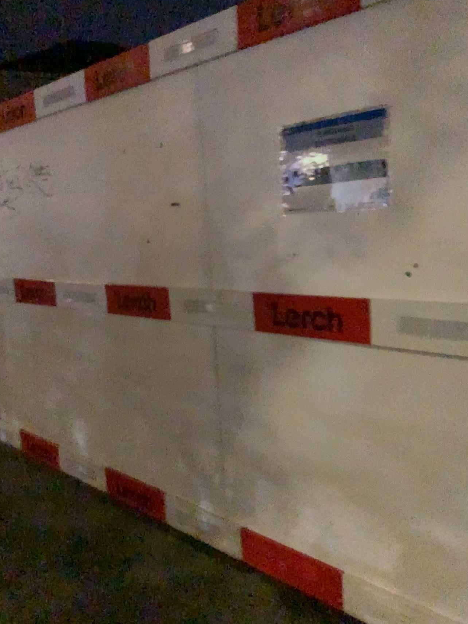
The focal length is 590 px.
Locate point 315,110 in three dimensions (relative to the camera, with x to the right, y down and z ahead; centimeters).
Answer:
(26, -65, 187)

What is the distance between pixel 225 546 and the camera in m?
2.51

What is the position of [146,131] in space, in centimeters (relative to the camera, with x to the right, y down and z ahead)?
(-38, -77, 251)

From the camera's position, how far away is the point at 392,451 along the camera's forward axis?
74.0 inches

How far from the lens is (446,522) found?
5.84ft

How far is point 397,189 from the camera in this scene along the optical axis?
5.63 ft

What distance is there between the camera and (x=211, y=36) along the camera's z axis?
2135mm

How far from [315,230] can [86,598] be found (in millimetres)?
1628

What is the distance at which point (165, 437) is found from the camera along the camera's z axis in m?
2.76

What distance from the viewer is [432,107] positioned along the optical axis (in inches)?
63.1

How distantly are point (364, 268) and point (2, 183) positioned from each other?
8.65 ft

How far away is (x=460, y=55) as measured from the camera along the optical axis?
1.53m

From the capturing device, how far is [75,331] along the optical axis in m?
3.22

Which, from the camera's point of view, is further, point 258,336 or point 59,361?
point 59,361

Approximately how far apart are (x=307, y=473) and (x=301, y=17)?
155cm

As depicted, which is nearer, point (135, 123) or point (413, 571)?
point (413, 571)

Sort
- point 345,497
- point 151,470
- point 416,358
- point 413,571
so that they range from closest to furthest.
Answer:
point 416,358
point 413,571
point 345,497
point 151,470

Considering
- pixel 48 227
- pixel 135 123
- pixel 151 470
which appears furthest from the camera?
pixel 48 227

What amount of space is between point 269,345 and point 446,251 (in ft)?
2.52

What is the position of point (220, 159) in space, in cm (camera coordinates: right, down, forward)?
(-5, -58, 223)

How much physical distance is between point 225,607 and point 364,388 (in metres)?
0.99

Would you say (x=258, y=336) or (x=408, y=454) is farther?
(x=258, y=336)

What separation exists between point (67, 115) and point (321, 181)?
64.0 inches
